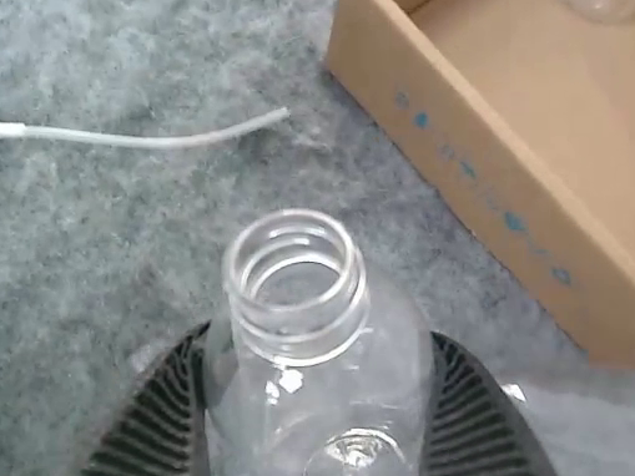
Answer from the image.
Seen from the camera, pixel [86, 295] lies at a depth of 197 mm.
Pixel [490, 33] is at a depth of 240 mm.
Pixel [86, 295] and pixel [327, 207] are 91 mm apart.
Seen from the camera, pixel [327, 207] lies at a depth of 211 mm.
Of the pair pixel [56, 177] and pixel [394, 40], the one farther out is pixel [56, 177].
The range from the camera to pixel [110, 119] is 216 mm.
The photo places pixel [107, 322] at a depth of 195 mm.
